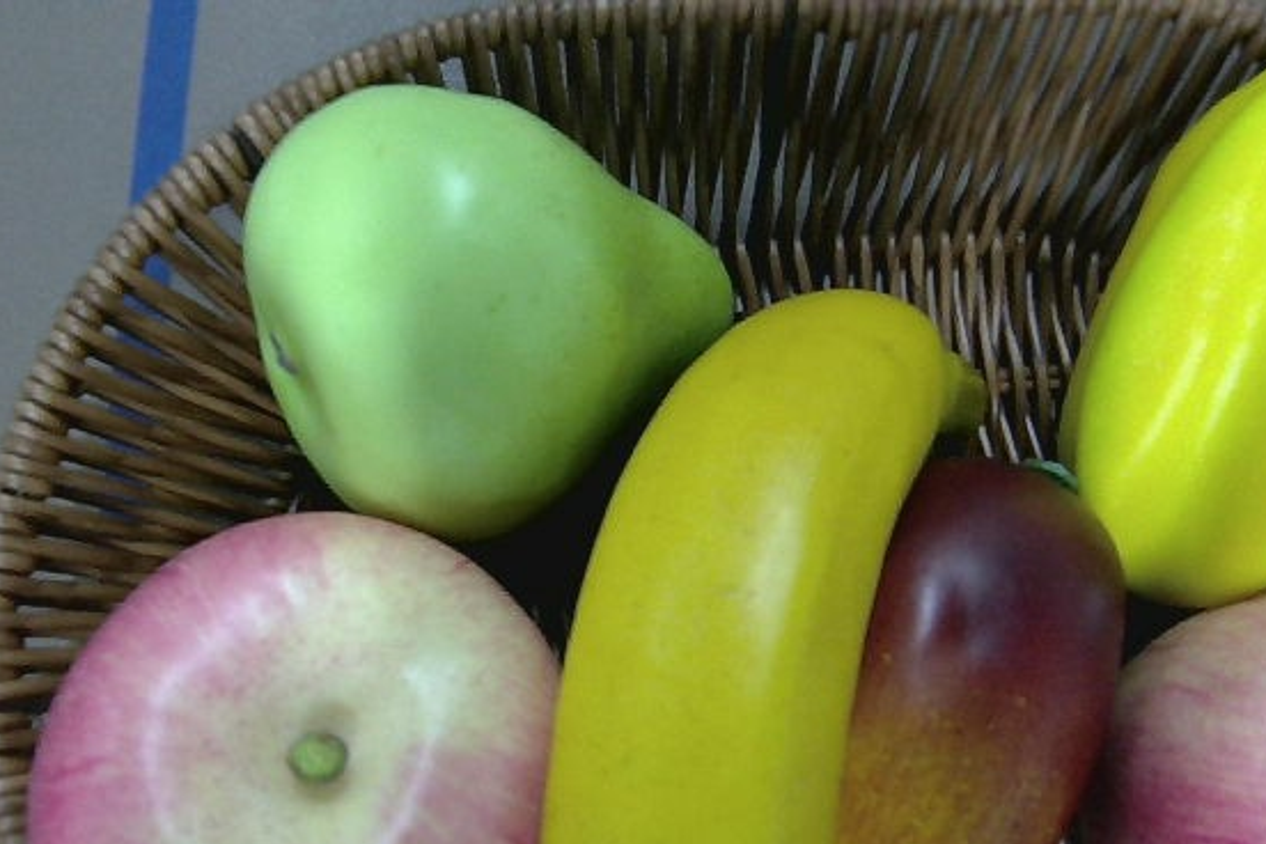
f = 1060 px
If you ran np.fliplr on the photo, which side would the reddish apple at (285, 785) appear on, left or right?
right
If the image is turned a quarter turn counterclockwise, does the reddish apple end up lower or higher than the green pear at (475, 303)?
lower
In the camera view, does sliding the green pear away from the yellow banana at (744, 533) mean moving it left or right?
left
